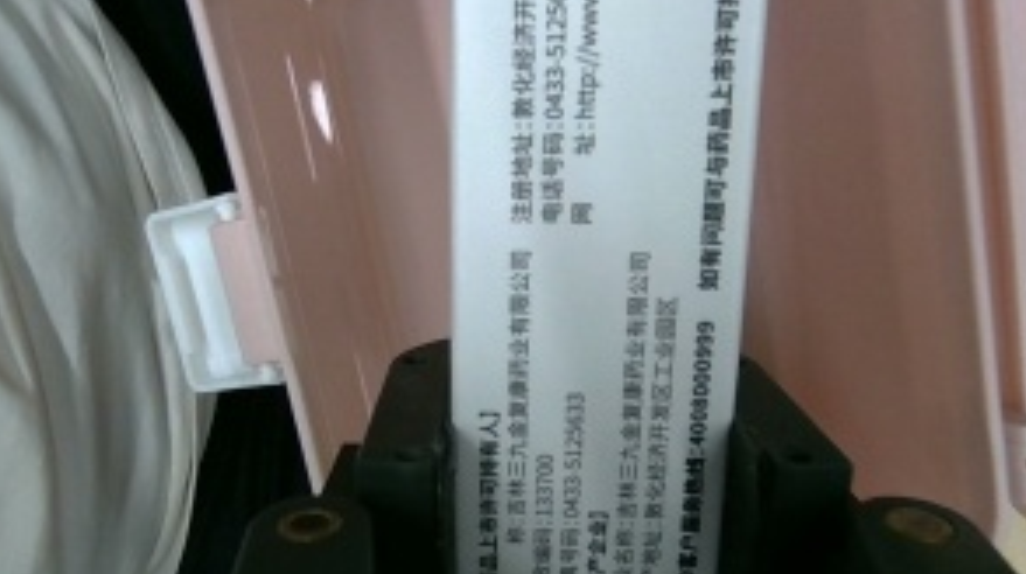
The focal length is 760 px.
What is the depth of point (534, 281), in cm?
7.8
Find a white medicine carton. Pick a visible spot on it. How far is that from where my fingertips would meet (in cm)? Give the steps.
Where the fingertips would meet: at (559, 397), depth: about 11.2 cm
White medicine carton: at (583, 197), depth: about 7.7 cm
Ahead = object depth - fingertip depth = 7.7 - 11.2 = -3.5 cm
Right of the fingertips: about 0.0 cm
Down from the fingertips: about -2.2 cm
Distance = sqrt(ahead^2 + right^2 + down^2) = sqrt((-3.5)^2 + 0.0^2 + (-2.2)^2) = 4.1 cm
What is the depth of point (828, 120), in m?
0.221
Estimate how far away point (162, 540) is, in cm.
35.7
